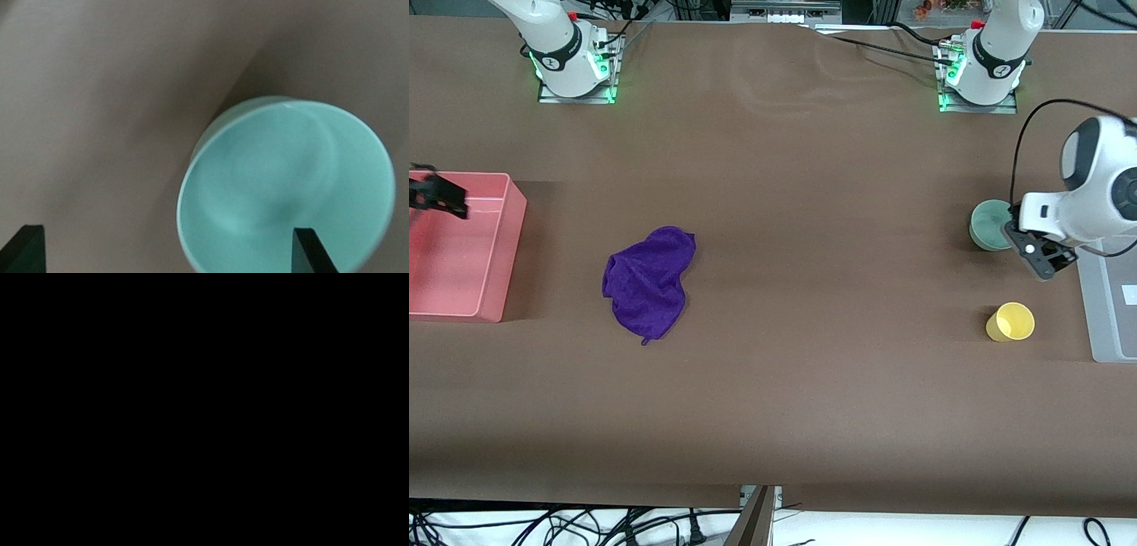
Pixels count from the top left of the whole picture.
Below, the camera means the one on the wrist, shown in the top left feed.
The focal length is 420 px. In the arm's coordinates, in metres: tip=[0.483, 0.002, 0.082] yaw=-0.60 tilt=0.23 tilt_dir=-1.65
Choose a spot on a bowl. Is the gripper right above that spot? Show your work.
Bowl: at (286, 196)
Going straight down, the gripper lands at: (162, 145)
Gap right in the image ≈ 0.073 m
Gap up in the image ≈ -0.037 m
Image right, in the arm's axes = (cos(yaw), sin(yaw)) = (cos(-0.60), sin(-0.60)) = (0.825, -0.565)
Image up, in the arm's axes = (-sin(yaw), cos(yaw)) = (0.565, 0.825)
Move = gap right × image right + gap up × image up = 0.073 × (0.825, -0.565) + (-0.037) × (0.565, 0.825) = (0.039, -0.072) m
Target = tip + move = (0.483, 0.002) + (0.039, -0.072) = (0.522, -0.070) m
Distance to move = √(0.039² + (-0.072)²) = 0.082 m
Lined up (within 0.02 m)? 0.082 ≥ 0.02, so no
